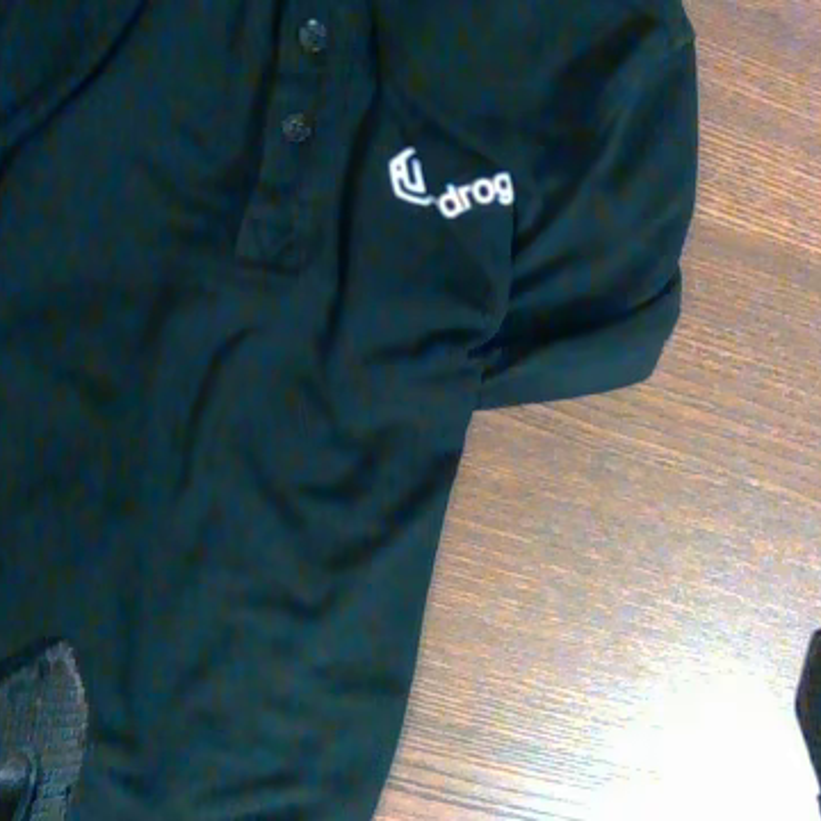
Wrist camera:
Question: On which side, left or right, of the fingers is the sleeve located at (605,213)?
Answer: right

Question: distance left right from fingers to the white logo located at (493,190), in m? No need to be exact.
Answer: right by 0.02 m

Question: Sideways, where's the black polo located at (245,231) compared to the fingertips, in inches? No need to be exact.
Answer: left by 3 in

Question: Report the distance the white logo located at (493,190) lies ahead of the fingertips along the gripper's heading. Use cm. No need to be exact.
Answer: about 22 cm

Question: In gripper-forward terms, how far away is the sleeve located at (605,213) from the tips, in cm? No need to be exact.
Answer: about 22 cm

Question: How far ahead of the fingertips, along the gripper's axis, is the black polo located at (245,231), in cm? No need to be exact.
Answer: about 21 cm

